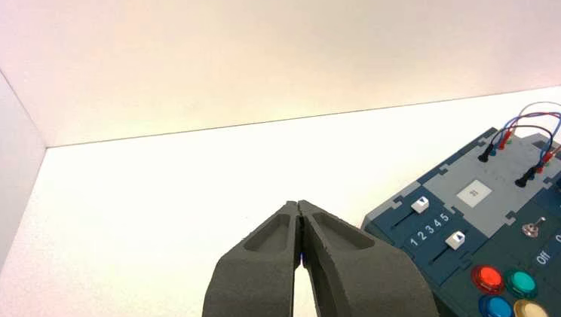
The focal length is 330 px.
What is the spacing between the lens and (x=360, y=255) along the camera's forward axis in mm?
85

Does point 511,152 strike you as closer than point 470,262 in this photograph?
No

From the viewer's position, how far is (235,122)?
0.637m

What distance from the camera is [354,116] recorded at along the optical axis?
0.673m

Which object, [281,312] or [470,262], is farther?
[470,262]

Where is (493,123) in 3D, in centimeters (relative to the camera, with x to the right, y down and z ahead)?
(43.7, -7.1, 67.0)

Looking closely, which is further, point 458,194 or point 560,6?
point 560,6

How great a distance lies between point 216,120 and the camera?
2.051ft

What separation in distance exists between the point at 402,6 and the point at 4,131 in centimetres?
65.1

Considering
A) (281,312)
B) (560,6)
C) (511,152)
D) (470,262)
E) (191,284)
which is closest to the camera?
(281,312)

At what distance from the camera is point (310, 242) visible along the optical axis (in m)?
0.113

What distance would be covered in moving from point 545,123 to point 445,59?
0.259m

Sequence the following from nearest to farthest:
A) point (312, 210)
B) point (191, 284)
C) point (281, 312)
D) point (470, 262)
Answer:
1. point (281, 312)
2. point (312, 210)
3. point (470, 262)
4. point (191, 284)

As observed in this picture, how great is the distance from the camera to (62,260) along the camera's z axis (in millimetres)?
440

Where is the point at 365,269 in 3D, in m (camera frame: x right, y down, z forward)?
(0.020, 0.027, 0.078)

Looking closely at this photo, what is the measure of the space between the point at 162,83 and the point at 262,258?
524 mm

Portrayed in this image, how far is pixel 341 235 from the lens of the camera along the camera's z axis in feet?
0.326

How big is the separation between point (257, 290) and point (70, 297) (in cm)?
44.9

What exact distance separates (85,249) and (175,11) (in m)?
0.364

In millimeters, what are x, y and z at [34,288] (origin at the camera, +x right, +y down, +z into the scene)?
(-317, 168, 413)

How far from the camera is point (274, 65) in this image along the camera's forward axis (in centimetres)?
56.7

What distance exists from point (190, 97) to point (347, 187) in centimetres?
31.4

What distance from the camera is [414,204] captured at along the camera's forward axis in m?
0.413
